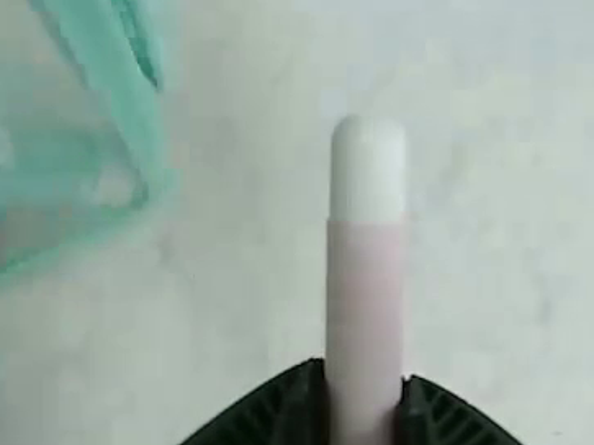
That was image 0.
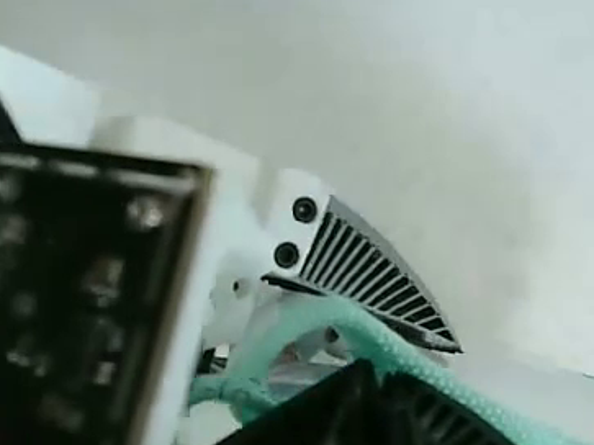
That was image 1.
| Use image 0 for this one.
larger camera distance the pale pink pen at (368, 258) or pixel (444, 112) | pixel (444, 112) |
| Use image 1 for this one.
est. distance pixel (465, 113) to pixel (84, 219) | 27 cm |
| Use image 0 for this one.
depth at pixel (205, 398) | 22 cm |
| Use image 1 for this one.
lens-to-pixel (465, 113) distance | 33 cm |
